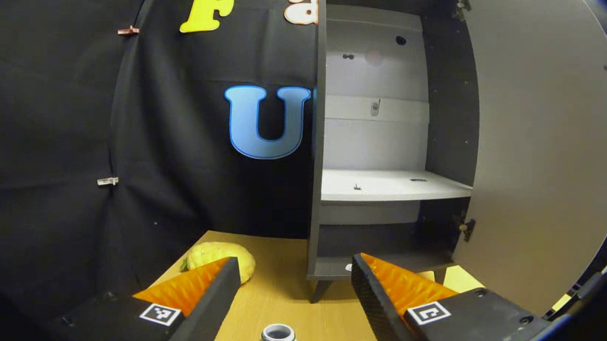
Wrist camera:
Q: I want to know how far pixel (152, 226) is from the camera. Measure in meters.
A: 0.849
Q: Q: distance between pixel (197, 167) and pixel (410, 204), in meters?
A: 0.761
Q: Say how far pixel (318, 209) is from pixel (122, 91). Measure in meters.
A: 0.892
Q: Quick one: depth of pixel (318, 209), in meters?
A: 0.414
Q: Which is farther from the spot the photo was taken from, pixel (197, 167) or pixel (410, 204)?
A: pixel (197, 167)
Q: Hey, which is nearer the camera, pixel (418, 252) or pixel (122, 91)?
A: pixel (418, 252)
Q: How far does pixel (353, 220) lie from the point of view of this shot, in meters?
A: 0.696
